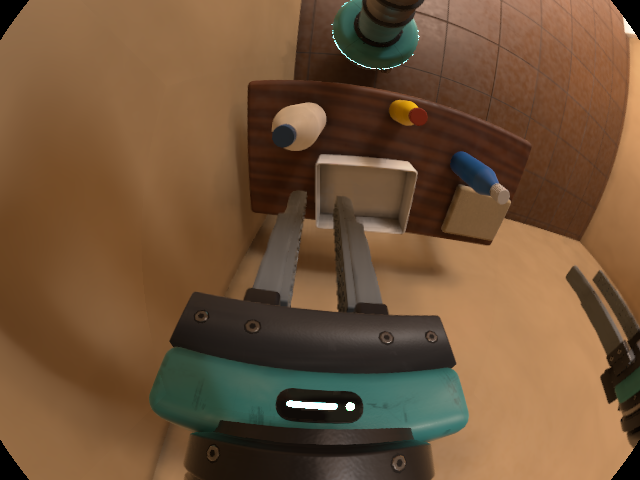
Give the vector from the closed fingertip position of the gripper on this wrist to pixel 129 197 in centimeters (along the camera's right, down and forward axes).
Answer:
(-28.8, -3.7, 8.8)

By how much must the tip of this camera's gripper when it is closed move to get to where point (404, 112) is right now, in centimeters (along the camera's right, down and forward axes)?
(16.5, -22.3, 21.0)

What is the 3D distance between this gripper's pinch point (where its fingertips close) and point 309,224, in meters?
0.88

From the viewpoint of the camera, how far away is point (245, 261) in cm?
80.4

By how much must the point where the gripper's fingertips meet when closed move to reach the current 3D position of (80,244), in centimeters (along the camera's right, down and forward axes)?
(-29.9, 3.2, 0.4)

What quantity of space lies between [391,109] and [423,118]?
131 millimetres

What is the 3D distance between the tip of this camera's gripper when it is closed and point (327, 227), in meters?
0.43

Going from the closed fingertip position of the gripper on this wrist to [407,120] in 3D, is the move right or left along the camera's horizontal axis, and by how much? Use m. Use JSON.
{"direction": "right", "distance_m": 0.172}

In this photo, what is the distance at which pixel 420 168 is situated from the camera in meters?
0.55

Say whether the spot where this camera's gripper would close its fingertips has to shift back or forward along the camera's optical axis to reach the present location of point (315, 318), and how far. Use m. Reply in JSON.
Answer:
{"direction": "back", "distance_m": 0.105}

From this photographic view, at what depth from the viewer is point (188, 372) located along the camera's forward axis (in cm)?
4.0

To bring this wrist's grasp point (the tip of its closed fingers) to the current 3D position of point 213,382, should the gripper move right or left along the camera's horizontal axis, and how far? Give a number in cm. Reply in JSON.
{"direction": "left", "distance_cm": 2.4}

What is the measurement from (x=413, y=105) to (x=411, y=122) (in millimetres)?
53

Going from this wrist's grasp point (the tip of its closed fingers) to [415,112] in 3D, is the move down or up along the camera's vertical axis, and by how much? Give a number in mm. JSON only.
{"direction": "up", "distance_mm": 201}

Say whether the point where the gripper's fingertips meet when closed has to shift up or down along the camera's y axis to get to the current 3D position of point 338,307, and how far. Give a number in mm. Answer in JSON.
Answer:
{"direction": "down", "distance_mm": 56}

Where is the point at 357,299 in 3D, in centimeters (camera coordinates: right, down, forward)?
(1.4, 2.2, 8.2)

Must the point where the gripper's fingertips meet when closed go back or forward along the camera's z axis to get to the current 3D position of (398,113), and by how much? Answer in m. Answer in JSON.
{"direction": "forward", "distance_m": 0.233}

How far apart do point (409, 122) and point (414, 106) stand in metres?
0.04

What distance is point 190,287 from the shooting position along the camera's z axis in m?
0.47

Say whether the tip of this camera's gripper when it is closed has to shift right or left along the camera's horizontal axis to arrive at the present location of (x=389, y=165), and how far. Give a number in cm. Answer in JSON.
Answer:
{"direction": "right", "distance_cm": 16.3}
